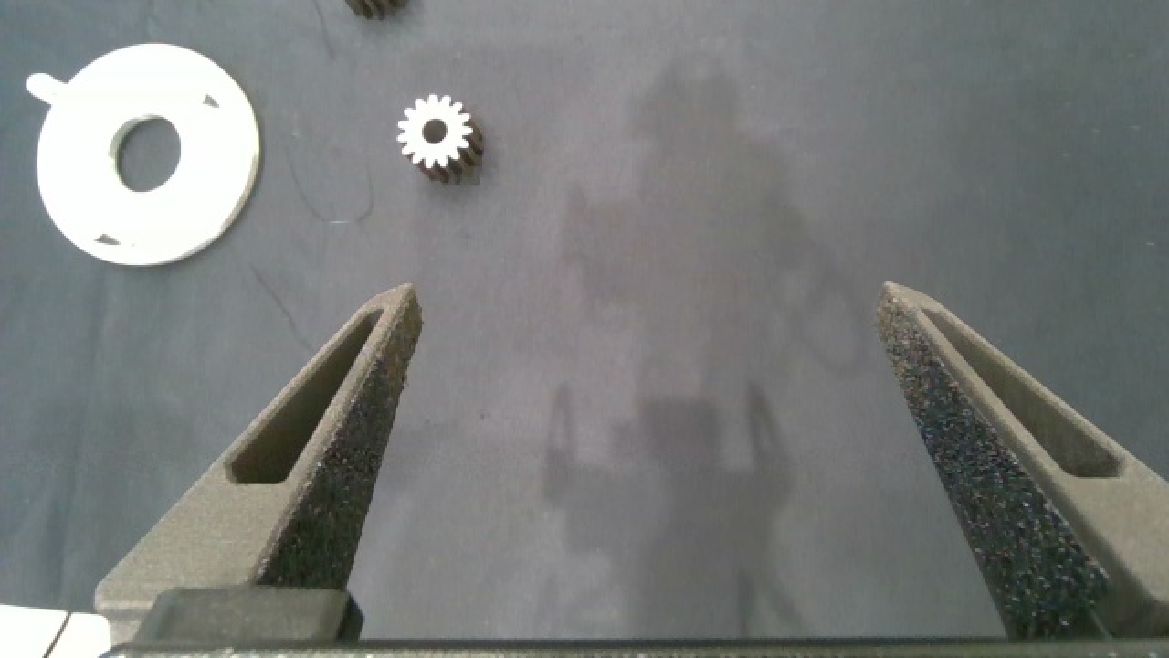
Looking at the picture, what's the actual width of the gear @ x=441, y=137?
About 1.8 inches
